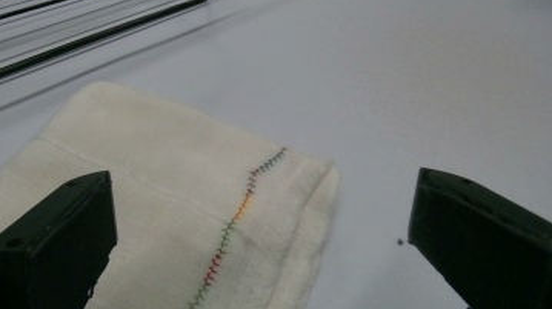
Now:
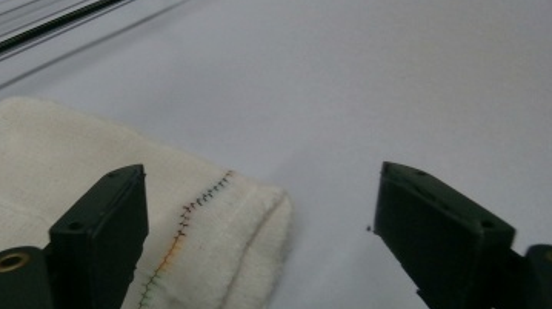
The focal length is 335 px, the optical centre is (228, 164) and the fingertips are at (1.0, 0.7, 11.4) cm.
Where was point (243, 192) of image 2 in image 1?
[298, 162]
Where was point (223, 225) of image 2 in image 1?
[284, 186]
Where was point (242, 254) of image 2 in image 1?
[300, 210]
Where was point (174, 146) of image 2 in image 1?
[236, 126]
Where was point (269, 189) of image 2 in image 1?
[321, 160]
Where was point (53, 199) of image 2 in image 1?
[139, 162]
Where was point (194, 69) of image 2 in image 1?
[241, 70]
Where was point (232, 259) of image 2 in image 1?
[294, 212]
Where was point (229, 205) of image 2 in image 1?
[287, 171]
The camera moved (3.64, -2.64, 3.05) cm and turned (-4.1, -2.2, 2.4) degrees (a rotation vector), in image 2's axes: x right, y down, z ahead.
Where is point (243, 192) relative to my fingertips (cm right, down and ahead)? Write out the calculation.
In image 1: (298, 162)
Lens distortion: small
Without the rotation = (298, 162) rotated by (4.1, 2.2, -2.4) degrees = (311, 135)
Parallax in x = 311 − 243 = 68 px
Pixels from centre = 311 − 228 = 83 px
Depth = (focal length × move right − pixels from centre × move ahead) / parallax = (335 × 3.64 − 83 × 3.05) / 68 = (1219.4 − 253.15) / 68 = 966.25 / 68 = 14.2 cm
Right of the camera = (x − centre x) × depth / focal length = (243 − 228) × 14.2 / 335 = 0.6 cm
Down from the camera = (y − centre y) × depth / focal length = (192 − 164) × 14.2 / 335 = 1.2 cm
Offset = (right, down, depth) − fingertips = (0.6, 1.2, 14.2) − (1.0, 0.7, 11.4) = (-0.4, 0.5, 2.8) cm
Between the fingers? no
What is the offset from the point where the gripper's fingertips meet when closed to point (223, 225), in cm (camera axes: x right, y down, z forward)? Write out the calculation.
In image 1: (284, 186)
Lens distortion: small
Without the rotation = (284, 186) rotated by (4.1, 2.2, -2.4) degrees = (298, 159)
Parallax in x = 298 − 223 = 75 px
Pixels from centre = 298 − 228 = 70 px
Depth = (focal length × move right − pixels from centre × move ahead) / parallax = (335 × 3.64 − 70 × 3.05) / 75 = (1219.4 − 213.5) / 75 = 1005.9 / 75 = 13.4 cm
Right of the camera = (x − centre x) × depth / focal length = (223 − 228) × 13.4 / 335 = -0.2 cm
Down from the camera = (y − centre y) × depth / focal length = (225 − 164) × 13.4 / 335 = 2.4 cm
Offset = (right, down, depth) − fingertips = (-0.2, 2.4, 13.4) − (1.0, 0.7, 11.4) = (-1.2, 1.7, 2.0) cm
Between the fingers? no
